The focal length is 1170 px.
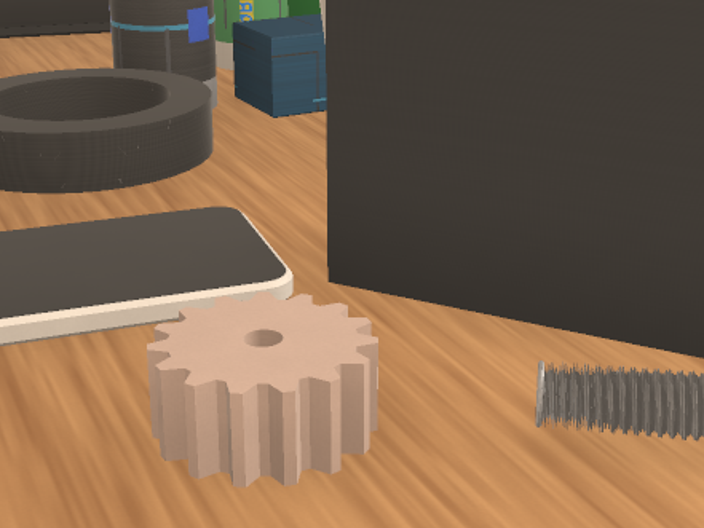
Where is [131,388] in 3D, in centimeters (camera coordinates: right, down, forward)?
(-5.6, 3.2, 30.0)

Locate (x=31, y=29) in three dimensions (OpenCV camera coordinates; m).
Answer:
(-0.202, -0.148, 0.725)

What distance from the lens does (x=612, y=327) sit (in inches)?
12.78

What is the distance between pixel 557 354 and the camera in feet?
1.04

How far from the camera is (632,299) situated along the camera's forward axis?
31.9 centimetres

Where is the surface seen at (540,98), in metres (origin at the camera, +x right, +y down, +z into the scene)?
(0.051, -0.045, 0.311)

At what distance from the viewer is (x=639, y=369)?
31.0cm

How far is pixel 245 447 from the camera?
0.26 metres

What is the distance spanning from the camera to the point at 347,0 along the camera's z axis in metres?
0.33

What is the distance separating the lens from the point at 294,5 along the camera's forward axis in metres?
0.69

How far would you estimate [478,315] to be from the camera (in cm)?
34.1

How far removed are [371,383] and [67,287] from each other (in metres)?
0.11

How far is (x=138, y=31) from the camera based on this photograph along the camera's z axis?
531 millimetres
